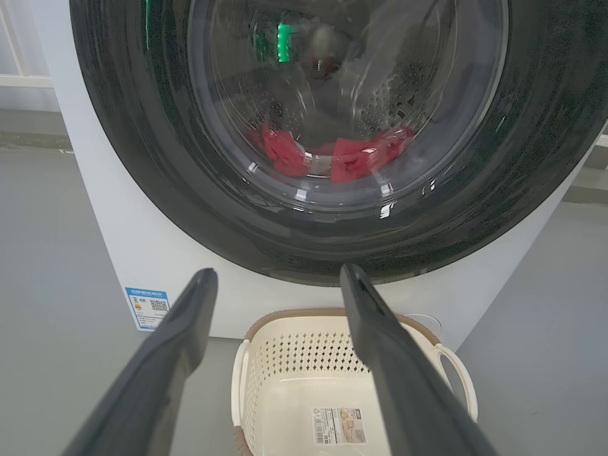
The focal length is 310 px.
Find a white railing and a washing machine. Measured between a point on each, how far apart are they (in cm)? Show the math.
White railing: pixel (39, 81), depth ≈ 93.8 cm
Washing machine: pixel (310, 135), depth ≈ 39.7 cm
Difference across the image ≈ 86.9 cm
Depth difference = 93.8 − 39.7 = 54.1 cm
Distance = √(difference across the image² + depth difference²) = √(86.9² + 54.1²) = 102.4 cm
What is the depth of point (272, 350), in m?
0.483
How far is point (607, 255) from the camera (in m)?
0.842
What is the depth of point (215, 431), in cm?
44.2
